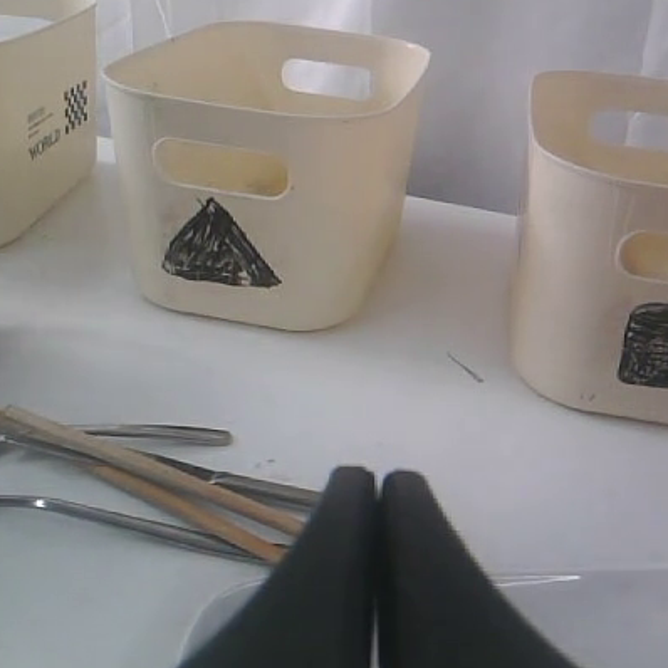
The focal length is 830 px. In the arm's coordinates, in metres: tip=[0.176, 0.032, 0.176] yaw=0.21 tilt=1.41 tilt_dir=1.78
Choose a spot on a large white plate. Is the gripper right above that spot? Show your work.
Large white plate: at (650, 657)
Going straight down, the gripper lands: below the picture
Offset right in the picture ≈ 0.118 m
Offset up in the picture ≈ 0.125 m
Picture right, in the arm's axes = (cos(yaw), sin(yaw)) = (cos(0.21), sin(0.21)) = (0.978, 0.208)
Picture up, in the arm's axes = (-sin(yaw), cos(yaw)) = (-0.208, 0.978)
Move = offset right × picture right + offset up × picture up = 0.118 × (0.978, 0.208) + 0.125 × (-0.208, 0.978) = (0.089, 0.147) m
New position = tip + move = (0.176, 0.032) + (0.089, 0.147) = (0.265, 0.179) m
Length of the move = √(0.089² + 0.147²) = 0.172 m
Lined up (within 0.02 m)? 0.172 ≥ 0.02, so no
